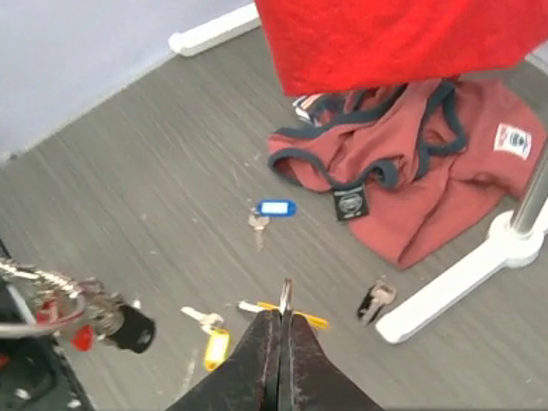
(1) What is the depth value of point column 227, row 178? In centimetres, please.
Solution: 73
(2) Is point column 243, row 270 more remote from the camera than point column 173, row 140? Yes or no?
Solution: no
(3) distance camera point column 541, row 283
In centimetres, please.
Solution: 59
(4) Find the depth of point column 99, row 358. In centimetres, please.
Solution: 62
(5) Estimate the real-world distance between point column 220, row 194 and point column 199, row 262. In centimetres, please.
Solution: 10
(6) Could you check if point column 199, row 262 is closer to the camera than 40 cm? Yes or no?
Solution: no
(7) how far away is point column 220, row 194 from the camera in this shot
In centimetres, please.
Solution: 72
